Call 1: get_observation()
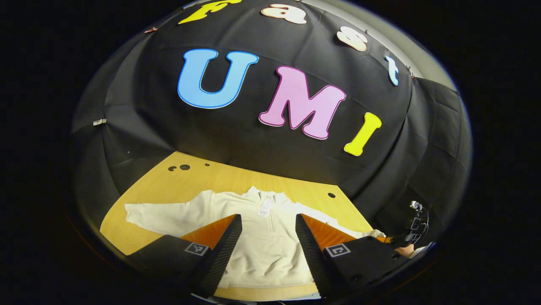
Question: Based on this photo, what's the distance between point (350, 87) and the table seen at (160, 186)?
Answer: 994 millimetres

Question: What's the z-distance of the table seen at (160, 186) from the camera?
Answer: 415 millimetres

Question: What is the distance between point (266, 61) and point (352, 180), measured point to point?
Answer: 967 millimetres

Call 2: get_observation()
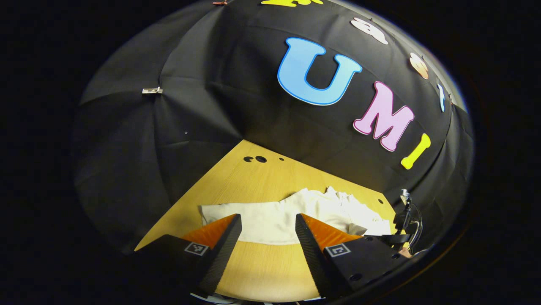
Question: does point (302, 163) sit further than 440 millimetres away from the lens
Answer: Yes

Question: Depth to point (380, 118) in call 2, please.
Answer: 477 millimetres

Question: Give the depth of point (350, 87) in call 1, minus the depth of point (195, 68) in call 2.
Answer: 68 millimetres

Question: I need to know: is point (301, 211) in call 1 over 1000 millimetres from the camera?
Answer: No

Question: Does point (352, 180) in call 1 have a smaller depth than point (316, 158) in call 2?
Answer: No

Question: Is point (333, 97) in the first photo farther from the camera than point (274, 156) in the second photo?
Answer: No

